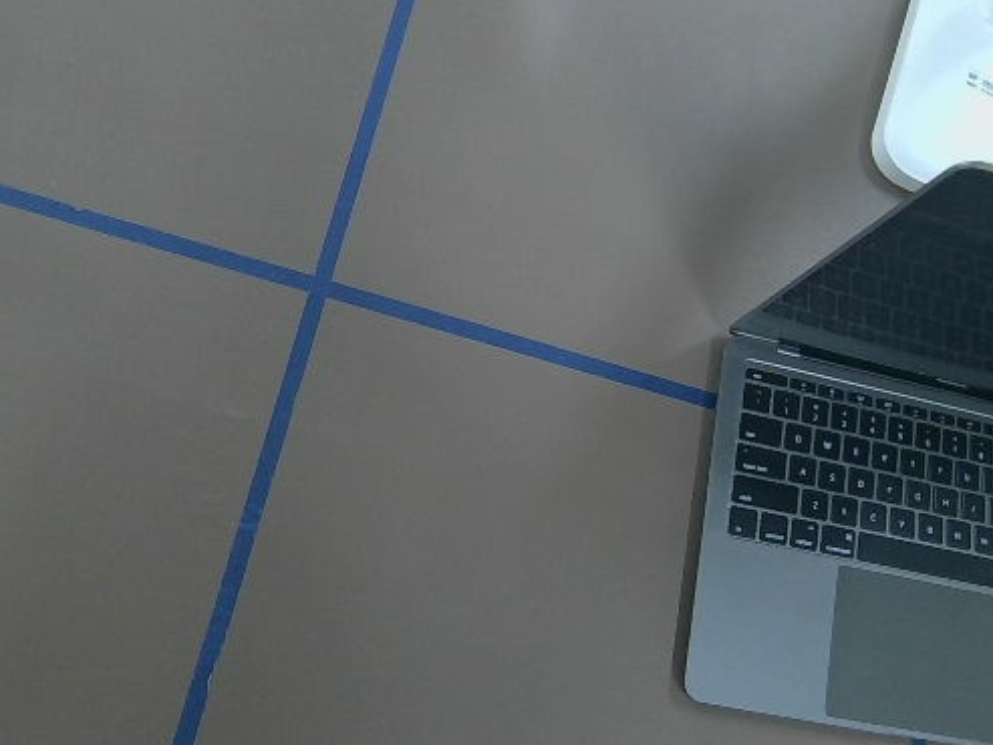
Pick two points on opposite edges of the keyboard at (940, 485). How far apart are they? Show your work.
True span ≈ 10.7 cm
Opposite edges: (922, 575), (956, 410)
Span in pixels = sqrt((956 - 922)^2 + (575 - 410)^2) = 168 px
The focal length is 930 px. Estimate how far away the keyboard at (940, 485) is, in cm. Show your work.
Depth = focal length * true span / span in pixels = 930 * 10.7 / 168 = 59.2 cm
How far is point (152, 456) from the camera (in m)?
0.489
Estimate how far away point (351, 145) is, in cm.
54.4
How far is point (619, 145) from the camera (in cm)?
58.0
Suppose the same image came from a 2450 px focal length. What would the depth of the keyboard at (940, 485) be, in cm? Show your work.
Depth = focal length * true span / span in pixels = 2450 * 10.7 / 168 = 156.0 cm
